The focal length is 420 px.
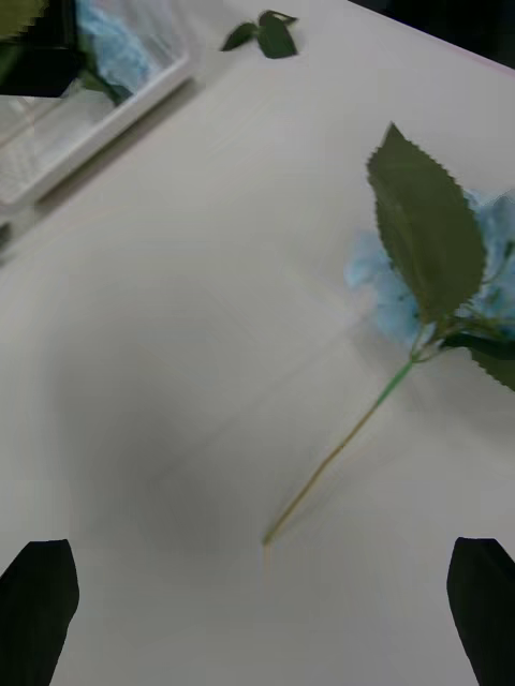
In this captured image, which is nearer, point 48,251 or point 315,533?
point 315,533

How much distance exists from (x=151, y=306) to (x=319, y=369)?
204 mm

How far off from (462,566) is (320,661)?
236 mm

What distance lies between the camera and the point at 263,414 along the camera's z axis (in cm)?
35.8

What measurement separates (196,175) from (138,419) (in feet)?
0.995

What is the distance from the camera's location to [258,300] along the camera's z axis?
40.6cm

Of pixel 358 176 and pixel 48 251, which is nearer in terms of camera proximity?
pixel 358 176

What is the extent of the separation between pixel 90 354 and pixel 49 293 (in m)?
0.132

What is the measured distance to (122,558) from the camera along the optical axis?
14.06 inches

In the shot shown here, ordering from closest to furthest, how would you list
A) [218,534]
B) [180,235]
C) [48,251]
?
[218,534] → [180,235] → [48,251]

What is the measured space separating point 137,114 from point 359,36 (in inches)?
11.88

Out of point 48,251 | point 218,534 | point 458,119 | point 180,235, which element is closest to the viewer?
point 218,534

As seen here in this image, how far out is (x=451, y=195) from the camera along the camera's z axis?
207 mm

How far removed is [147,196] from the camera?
536mm

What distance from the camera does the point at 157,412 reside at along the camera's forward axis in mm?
402

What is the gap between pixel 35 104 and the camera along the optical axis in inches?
28.70

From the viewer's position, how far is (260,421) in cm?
35.6

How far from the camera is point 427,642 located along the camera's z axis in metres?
0.257

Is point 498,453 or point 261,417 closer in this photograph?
point 498,453

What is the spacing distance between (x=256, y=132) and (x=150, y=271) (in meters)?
0.211

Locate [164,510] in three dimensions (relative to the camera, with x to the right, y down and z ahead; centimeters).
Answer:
(-7.5, 14.2, 35.9)

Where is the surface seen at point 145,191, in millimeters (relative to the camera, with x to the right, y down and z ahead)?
(-137, -198, 541)

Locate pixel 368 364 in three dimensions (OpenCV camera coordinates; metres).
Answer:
(0.094, 0.017, 0.339)
